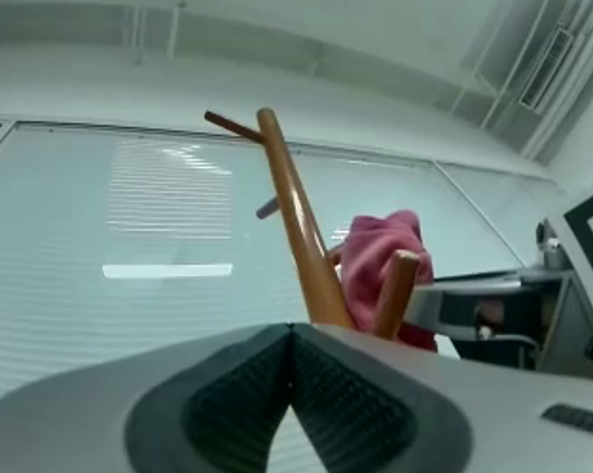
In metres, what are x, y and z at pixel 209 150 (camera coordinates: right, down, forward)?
(-0.272, -0.264, 0.834)

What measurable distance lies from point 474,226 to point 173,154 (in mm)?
1149

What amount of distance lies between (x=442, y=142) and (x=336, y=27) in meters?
0.824

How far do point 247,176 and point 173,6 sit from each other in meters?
0.846

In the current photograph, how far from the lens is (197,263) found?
634 millimetres

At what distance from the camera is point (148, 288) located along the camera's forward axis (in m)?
0.564

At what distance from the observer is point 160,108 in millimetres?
858

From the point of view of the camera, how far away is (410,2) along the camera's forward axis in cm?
107.0

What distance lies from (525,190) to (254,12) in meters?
1.846

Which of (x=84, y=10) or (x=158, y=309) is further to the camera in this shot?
(x=84, y=10)

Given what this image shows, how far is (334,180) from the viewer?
37.05 inches

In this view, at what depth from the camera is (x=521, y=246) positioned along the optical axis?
1098 mm

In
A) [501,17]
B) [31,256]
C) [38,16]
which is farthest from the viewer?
[501,17]

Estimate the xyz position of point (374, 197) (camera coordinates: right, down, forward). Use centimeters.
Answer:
(26.6, -12.9, 95.3)

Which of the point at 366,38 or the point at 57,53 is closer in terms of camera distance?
the point at 57,53

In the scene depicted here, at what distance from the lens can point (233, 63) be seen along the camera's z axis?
3.979ft

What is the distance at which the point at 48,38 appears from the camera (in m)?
0.826

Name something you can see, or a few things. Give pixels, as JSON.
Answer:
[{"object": "cloth", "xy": [376, 262]}, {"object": "pole", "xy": [294, 214]}]
